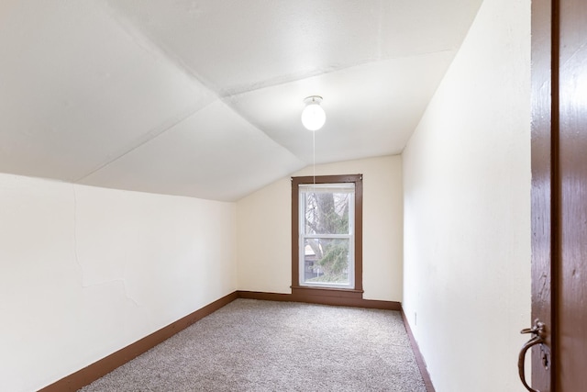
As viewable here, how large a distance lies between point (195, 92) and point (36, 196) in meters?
1.29

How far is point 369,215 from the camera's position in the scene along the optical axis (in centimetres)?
429

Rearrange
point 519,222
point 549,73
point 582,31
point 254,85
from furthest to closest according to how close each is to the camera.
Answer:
point 254,85 → point 519,222 → point 549,73 → point 582,31

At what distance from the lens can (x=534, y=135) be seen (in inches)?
30.5

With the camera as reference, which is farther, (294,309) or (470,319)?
(294,309)

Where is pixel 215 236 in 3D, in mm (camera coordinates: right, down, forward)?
(-1070, 551, 4211)

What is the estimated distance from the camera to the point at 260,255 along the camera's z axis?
15.4ft

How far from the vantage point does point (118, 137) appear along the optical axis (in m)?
1.89

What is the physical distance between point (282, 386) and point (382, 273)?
92.2 inches

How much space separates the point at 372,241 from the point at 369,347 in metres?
1.57

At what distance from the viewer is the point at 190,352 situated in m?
2.87

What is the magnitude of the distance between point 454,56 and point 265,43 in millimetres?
960

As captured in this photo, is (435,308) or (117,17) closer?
(117,17)

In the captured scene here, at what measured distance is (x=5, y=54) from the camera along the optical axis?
1.12 metres

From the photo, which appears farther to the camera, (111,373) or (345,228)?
(345,228)

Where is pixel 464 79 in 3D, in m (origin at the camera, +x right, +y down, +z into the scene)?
(0.80, -0.55, 1.45)

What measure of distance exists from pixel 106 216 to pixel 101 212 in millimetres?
61

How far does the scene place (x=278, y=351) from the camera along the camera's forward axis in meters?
2.90

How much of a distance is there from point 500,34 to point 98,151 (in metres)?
2.15

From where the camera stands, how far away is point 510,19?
97 centimetres

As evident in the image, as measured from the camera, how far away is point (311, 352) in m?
2.89

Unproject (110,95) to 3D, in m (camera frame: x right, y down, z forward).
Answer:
(-0.90, -0.49, 1.51)

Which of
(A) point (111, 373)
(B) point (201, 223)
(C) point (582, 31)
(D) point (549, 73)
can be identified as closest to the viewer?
(C) point (582, 31)
